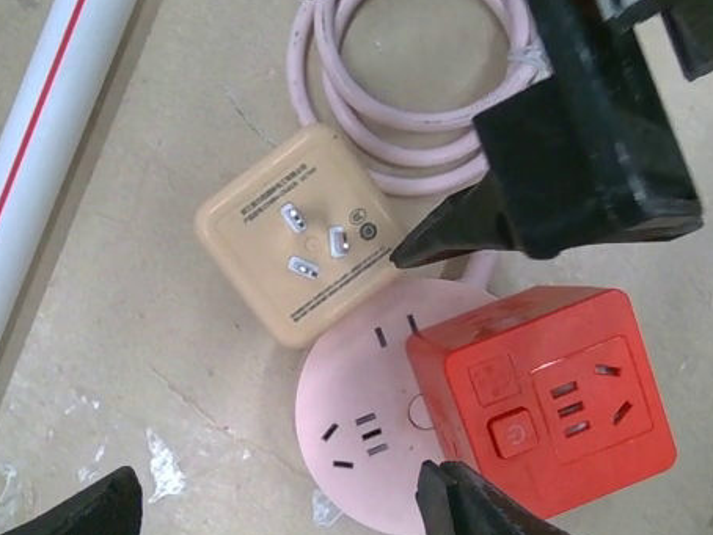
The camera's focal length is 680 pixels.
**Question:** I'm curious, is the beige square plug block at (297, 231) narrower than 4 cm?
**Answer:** no

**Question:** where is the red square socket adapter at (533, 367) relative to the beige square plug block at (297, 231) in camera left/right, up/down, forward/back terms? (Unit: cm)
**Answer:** right by 7.0 cm, down by 4.3 cm and back by 1.7 cm

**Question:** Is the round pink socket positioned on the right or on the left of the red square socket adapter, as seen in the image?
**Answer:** left

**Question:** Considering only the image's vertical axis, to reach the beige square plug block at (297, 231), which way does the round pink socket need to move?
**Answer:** up

